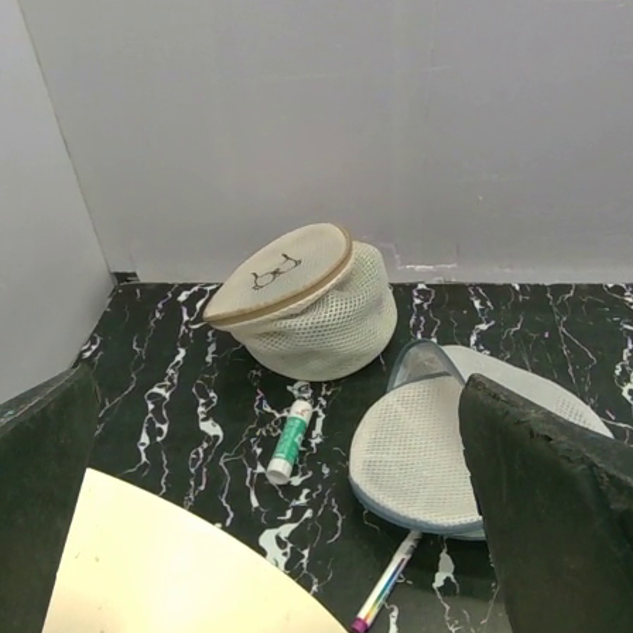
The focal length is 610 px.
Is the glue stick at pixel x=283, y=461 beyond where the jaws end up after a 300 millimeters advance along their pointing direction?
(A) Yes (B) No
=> B
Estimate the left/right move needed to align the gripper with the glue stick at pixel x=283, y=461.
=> Right 1 millimeter.
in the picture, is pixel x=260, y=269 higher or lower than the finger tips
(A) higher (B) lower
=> A
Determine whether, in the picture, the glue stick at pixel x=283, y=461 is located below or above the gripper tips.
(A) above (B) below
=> B
